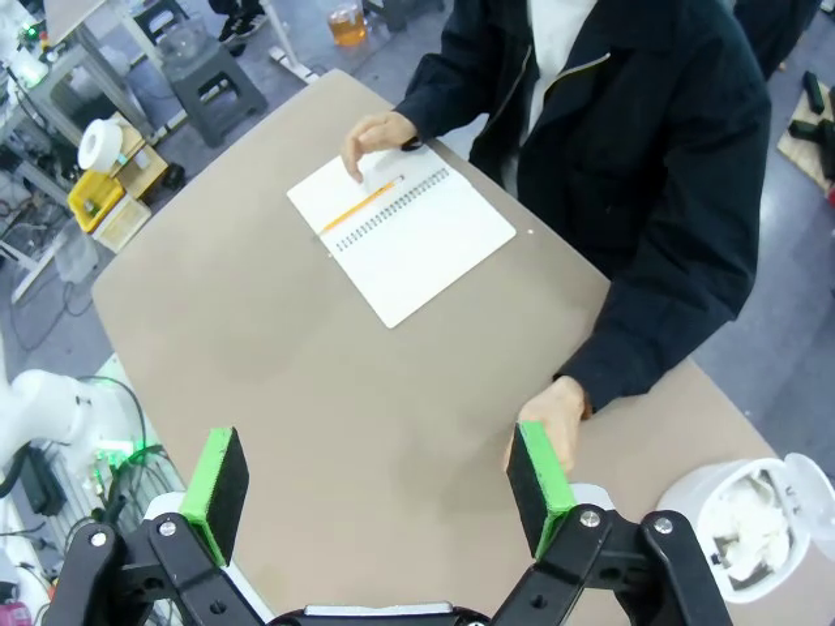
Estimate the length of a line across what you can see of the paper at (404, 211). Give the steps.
Physical size: about 20.8 cm
Edges: (338, 261), (457, 172)
Size in pixels = sqrt((457 - 338)^2 + (261 - 172)^2) = 149 px
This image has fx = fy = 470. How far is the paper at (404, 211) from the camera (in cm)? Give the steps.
Distance from the camera = focal length * physical size / size in pixels = 470 * 20.8 / 149 = 65.6 cm
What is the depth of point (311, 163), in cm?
69.2
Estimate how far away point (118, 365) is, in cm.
79.4
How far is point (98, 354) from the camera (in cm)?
166.4
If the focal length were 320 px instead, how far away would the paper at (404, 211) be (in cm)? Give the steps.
Distance from the camera = focal length * physical size / size in pixels = 320 * 20.8 / 149 = 44.7 cm
